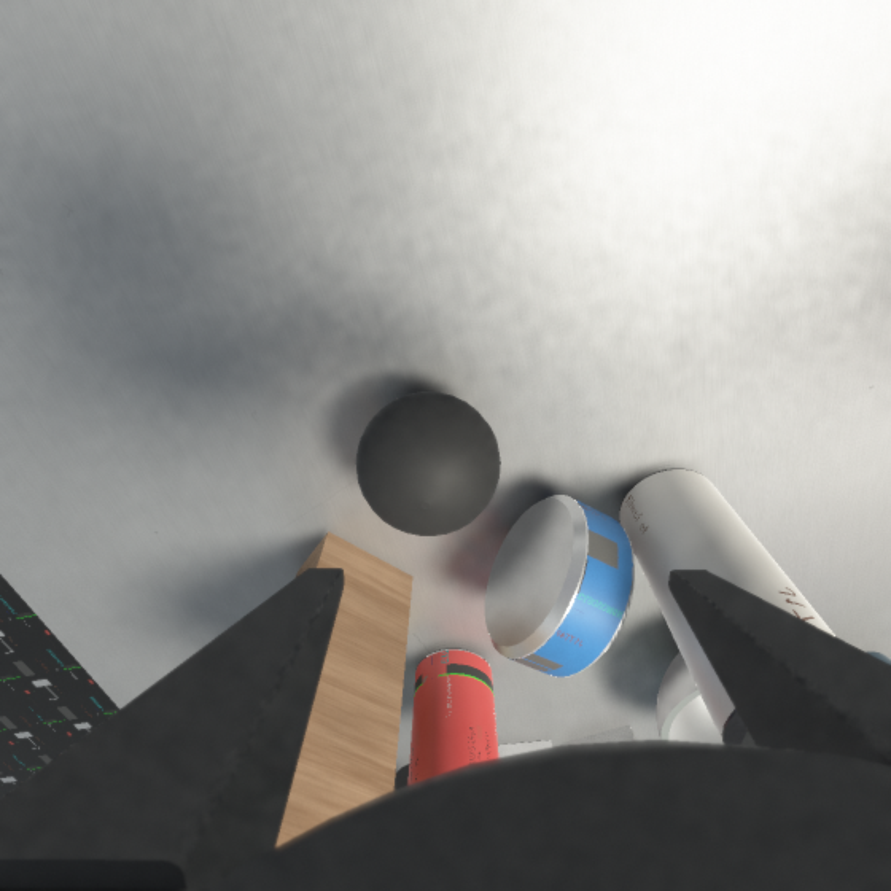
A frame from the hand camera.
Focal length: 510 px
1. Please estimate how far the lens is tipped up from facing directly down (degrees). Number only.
29
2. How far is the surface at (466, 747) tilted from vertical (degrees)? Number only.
0
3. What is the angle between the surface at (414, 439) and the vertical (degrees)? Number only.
41
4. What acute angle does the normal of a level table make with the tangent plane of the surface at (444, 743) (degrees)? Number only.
0
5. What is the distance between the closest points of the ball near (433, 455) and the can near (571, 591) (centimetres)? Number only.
4
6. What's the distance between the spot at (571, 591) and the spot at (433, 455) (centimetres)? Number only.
8
